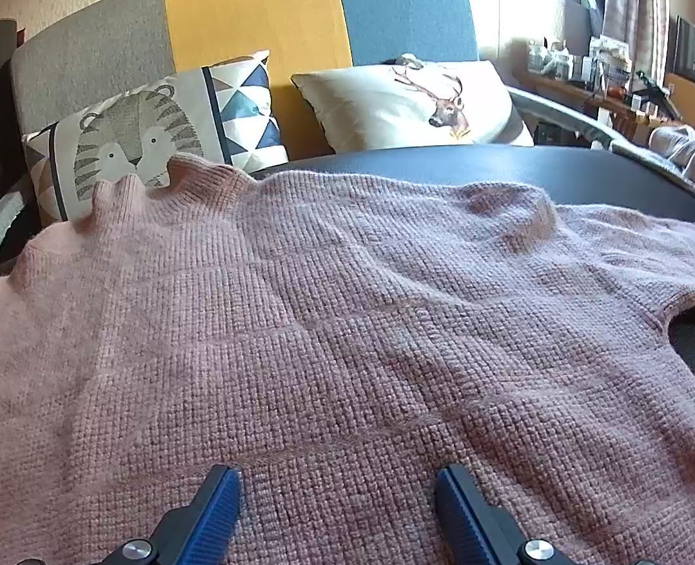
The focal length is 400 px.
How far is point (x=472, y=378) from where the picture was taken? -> 13.9 cm
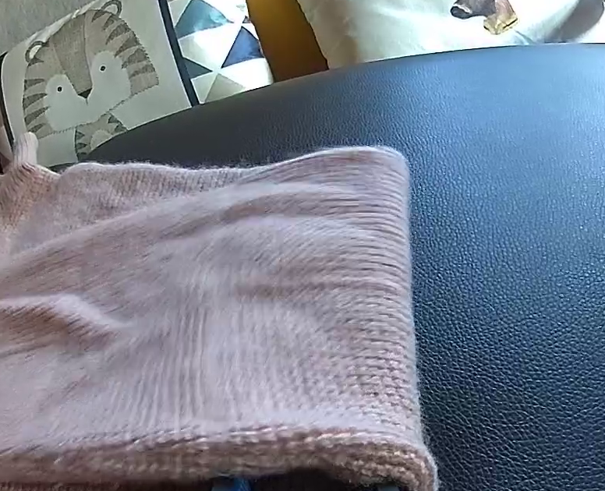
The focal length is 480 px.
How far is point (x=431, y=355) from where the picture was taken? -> 14.4 cm
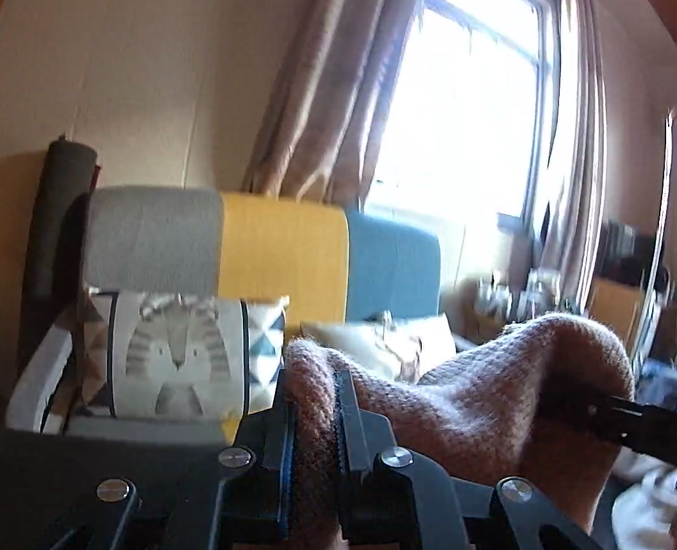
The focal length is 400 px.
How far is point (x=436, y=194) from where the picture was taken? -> 168.2 cm
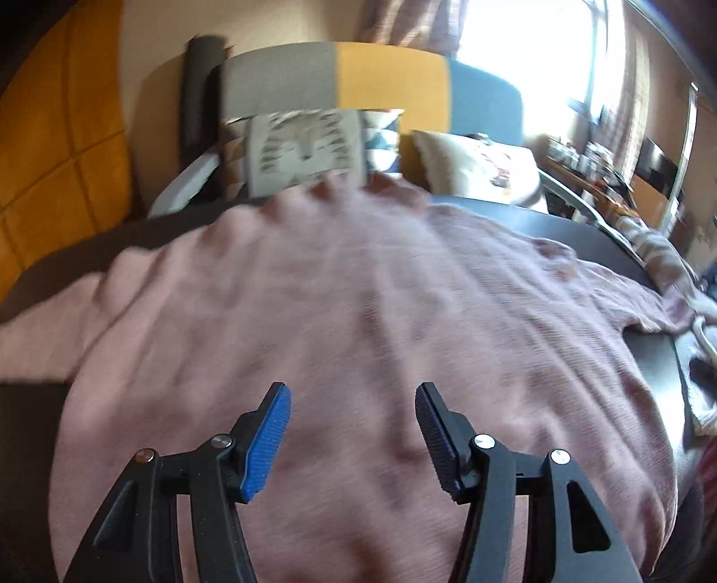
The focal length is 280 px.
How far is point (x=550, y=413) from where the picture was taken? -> 14.2 cm
